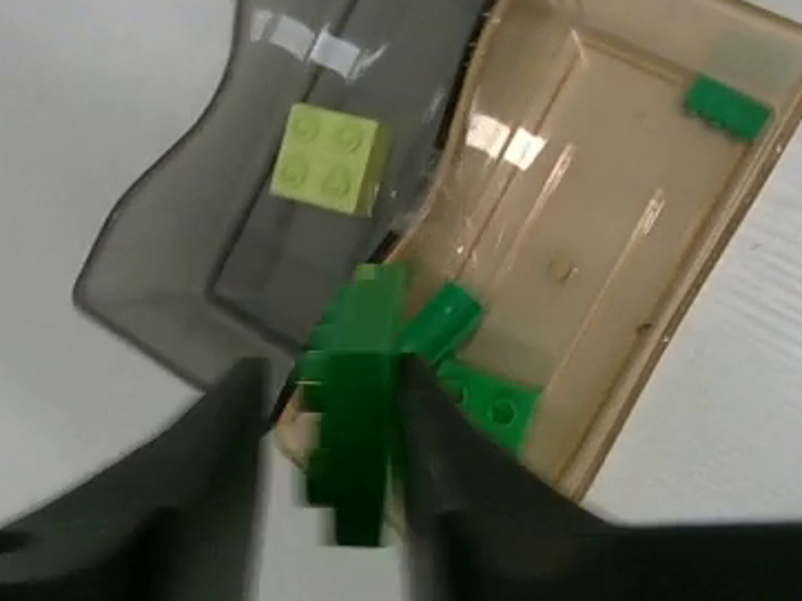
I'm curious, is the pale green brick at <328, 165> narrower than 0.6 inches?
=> no
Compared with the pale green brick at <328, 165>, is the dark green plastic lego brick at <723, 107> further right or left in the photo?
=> right
